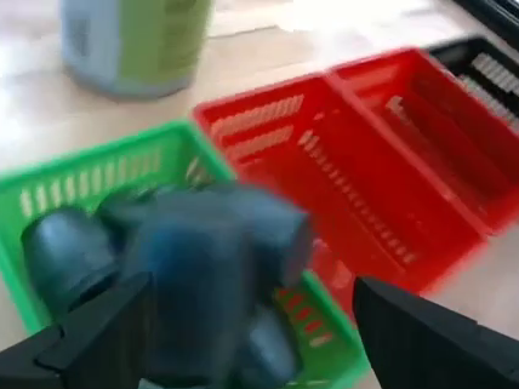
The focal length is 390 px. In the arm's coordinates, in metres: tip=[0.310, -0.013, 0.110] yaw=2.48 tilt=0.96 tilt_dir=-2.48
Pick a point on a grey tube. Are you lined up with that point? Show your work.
Grey tube: at (190, 273)
Where the gripper would land, going straight down: (225, 318)
Error right in the image ≈ -0.014 m
Error up in the image ≈ 0.011 m
Image right, in the arm's axes = (cos(yaw), sin(yaw)) = (cos(2.48), sin(2.48)) = (-0.789, 0.614)
Image up, in the arm's axes = (-sin(yaw), cos(yaw)) = (-0.614, -0.789)
Move = error right × image right + error up × image up = -0.014 × (-0.789, 0.614) + 0.011 × (-0.614, -0.789) = (0.004, -0.017) m
Target = tip + move = (0.310, -0.013) + (0.004, -0.017) = (0.314, -0.030) m
Length of the move = √(0.004² + (-0.017)²) = 0.017 m
Lined up (within 0.02 m)? 0.017 < 0.02, so yes
